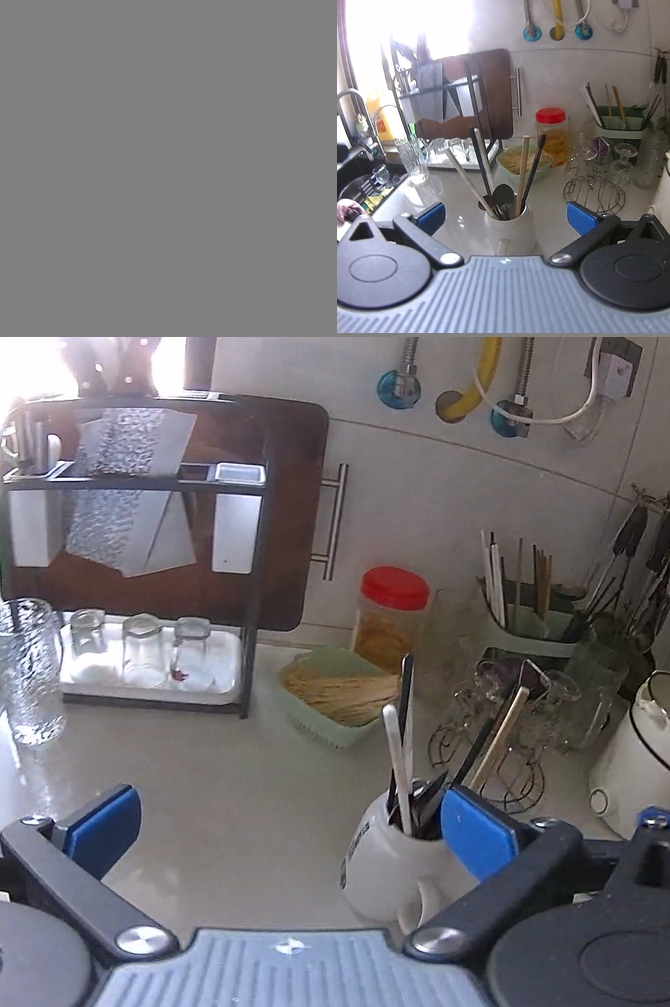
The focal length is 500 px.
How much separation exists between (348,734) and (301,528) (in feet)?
0.868

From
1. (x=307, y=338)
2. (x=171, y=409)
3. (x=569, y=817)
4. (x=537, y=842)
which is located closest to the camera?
(x=537, y=842)

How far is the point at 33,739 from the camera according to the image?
517mm

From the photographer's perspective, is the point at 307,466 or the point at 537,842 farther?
the point at 307,466

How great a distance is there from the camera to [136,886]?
415 mm

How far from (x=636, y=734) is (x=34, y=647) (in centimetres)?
72.0

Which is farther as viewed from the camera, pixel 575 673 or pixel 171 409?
pixel 575 673

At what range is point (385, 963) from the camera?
0.180ft

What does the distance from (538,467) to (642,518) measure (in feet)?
0.614

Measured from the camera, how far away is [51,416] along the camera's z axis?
41.6 centimetres

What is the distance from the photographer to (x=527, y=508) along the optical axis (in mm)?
687

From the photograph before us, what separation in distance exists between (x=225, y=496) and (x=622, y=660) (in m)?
0.587

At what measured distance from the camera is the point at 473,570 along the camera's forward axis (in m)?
0.735

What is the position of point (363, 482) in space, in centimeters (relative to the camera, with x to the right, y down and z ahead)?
(4.2, -25.4, 64.2)

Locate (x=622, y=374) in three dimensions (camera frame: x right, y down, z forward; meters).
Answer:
(0.414, -0.415, 0.528)

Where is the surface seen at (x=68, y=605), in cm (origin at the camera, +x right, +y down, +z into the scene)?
(-34.6, -8.7, 58.7)

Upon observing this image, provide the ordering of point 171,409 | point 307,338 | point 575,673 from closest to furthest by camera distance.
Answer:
1. point 171,409
2. point 307,338
3. point 575,673

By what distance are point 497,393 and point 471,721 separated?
17.16 inches

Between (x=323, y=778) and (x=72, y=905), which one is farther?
(x=323, y=778)

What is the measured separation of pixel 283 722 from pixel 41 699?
306mm

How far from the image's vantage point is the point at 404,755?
1.265 ft

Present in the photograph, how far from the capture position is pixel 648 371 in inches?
21.93

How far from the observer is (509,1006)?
0.150ft
